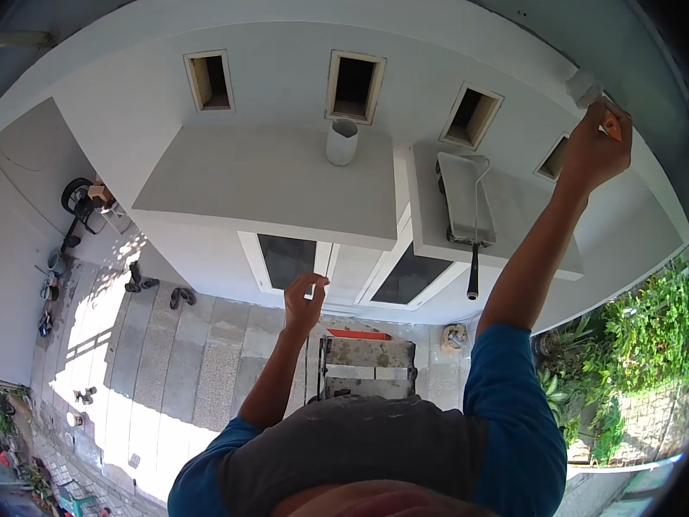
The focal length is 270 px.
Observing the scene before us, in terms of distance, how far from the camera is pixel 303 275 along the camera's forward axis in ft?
1.611

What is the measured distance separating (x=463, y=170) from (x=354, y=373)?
7.329 feet

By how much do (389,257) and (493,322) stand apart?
1282 millimetres

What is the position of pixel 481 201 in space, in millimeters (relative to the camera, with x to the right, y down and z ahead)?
(409, -167, 699)

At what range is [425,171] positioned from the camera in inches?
30.98

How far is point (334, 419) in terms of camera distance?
0.886 ft

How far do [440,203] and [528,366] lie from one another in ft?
1.837

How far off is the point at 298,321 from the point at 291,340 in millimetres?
44

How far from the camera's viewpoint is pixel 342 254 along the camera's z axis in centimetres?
156.4

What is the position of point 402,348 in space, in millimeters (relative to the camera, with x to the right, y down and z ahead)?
(179, 272, 763)

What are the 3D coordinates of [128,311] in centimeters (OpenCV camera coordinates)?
(-238.4, 60.2, 218.5)

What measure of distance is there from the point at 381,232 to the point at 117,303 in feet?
10.150

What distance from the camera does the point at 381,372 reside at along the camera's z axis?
8.346 ft

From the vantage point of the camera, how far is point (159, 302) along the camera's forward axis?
2.327 meters

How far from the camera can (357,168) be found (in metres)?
0.743

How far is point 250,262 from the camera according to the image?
5.863ft

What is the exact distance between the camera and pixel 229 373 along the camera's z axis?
2253mm

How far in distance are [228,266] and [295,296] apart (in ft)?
5.219
